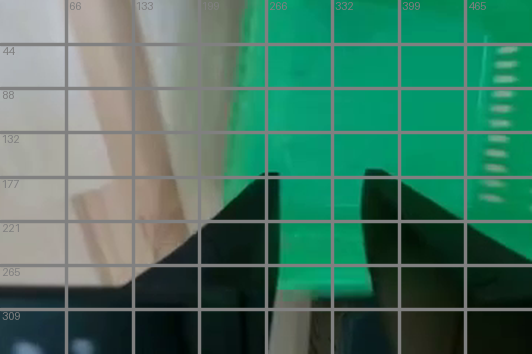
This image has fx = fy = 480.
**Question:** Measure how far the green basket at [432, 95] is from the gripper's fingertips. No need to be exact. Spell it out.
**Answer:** fifteen centimetres

